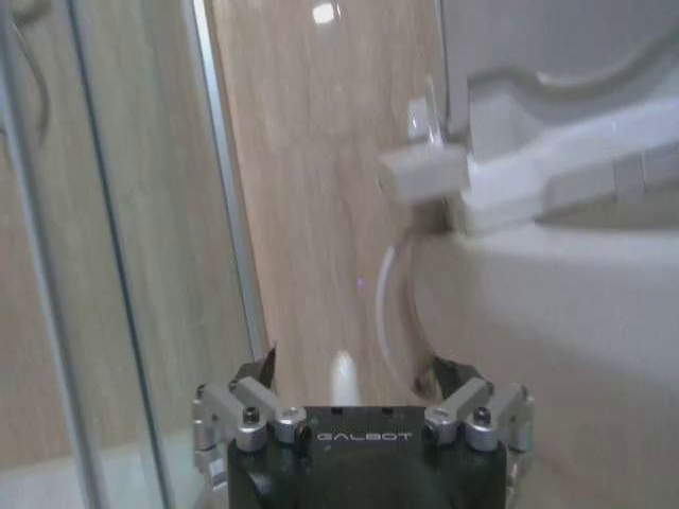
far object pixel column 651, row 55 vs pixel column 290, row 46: pixel column 290, row 46
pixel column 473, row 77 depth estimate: 43 centimeters
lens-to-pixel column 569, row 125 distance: 45 centimeters
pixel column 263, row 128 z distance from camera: 66 centimeters
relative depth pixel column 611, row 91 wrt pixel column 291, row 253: -22 centimeters
